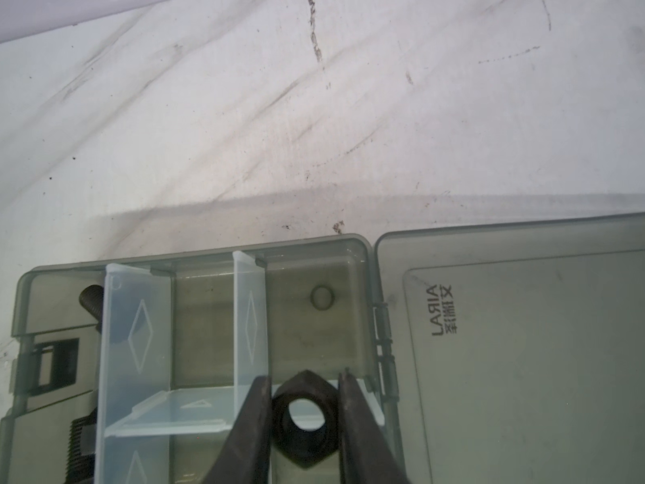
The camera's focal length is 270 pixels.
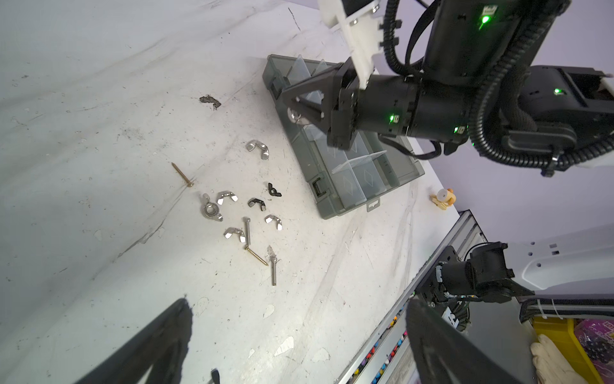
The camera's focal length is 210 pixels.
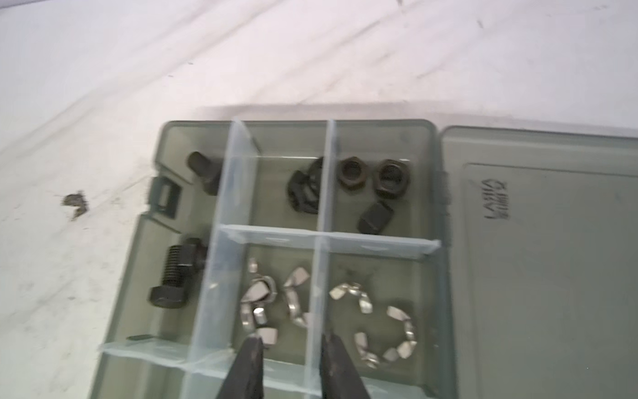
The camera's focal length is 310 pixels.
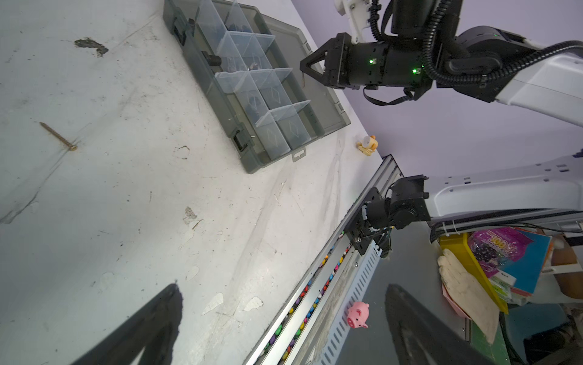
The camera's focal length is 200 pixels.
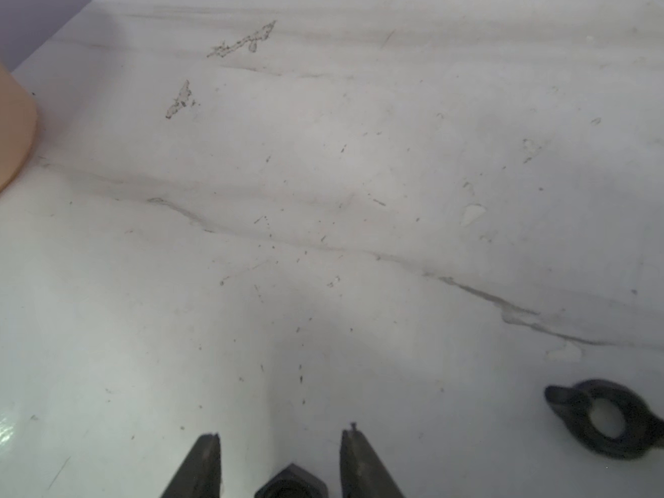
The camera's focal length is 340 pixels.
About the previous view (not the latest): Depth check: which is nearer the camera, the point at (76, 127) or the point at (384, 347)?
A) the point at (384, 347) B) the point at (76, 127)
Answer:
B) the point at (76, 127)
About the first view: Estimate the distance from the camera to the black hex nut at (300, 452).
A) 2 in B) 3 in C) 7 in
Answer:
B) 3 in
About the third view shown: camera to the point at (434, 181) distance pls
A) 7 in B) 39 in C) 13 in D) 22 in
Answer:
A) 7 in
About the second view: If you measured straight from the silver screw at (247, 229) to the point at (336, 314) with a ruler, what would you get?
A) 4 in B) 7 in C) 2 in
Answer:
B) 7 in
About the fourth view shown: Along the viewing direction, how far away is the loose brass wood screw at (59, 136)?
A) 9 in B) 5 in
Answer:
A) 9 in
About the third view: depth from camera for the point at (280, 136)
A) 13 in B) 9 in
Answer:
B) 9 in
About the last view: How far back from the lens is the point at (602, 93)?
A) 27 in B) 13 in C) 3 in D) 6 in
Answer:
D) 6 in
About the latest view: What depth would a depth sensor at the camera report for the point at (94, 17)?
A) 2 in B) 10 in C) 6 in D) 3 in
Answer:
B) 10 in
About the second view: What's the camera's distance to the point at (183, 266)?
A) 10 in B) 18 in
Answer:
A) 10 in
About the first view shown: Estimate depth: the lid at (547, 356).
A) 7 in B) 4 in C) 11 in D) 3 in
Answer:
A) 7 in
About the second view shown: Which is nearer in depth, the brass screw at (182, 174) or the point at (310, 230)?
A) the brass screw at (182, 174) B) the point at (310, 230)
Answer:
A) the brass screw at (182, 174)
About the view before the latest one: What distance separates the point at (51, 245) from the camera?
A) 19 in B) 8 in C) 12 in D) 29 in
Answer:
B) 8 in
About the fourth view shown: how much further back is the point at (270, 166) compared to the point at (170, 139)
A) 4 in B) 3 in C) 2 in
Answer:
A) 4 in
